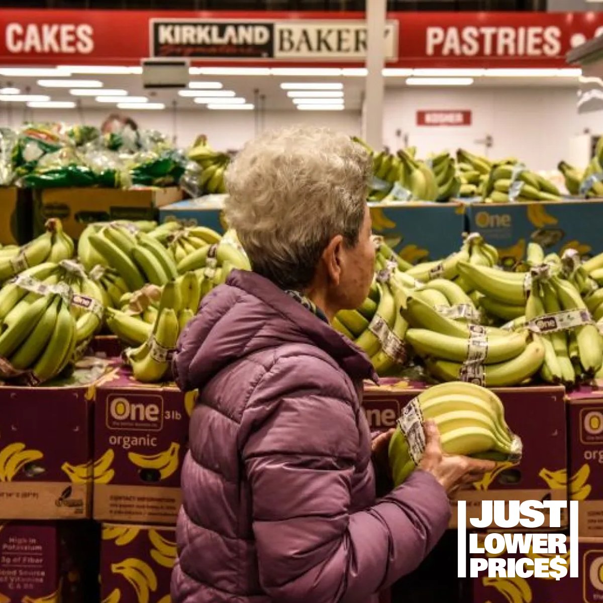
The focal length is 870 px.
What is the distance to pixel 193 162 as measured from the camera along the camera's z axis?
15.6 feet

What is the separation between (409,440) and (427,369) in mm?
472

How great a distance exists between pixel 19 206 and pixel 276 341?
2509 millimetres

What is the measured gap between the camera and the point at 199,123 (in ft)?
57.3

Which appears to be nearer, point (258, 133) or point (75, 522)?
point (258, 133)

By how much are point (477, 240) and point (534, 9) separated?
12299mm

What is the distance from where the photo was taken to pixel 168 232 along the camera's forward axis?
3.08 meters

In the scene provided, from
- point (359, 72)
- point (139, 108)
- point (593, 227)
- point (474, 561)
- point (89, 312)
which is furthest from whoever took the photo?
point (139, 108)

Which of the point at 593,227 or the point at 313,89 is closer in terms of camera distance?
the point at 593,227

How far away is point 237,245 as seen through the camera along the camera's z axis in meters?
2.47

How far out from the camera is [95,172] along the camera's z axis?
360cm

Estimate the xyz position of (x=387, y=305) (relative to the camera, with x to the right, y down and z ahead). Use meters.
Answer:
(0.21, 0.01, 2.12)

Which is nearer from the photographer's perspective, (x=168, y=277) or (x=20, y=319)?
(x=20, y=319)

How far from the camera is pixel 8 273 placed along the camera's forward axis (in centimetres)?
264

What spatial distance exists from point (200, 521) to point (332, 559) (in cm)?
26

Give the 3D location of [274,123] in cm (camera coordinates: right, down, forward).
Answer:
(-53, -349, 1714)

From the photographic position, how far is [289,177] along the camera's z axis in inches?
53.4

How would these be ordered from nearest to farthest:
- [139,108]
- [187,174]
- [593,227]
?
[593,227] < [187,174] < [139,108]

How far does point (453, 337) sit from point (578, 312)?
0.32 m

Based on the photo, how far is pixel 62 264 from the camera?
2402mm

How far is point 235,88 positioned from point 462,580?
12161 millimetres

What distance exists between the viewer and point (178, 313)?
2.08 metres

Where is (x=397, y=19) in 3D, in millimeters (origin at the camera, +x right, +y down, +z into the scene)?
(981, -2886, 8953)
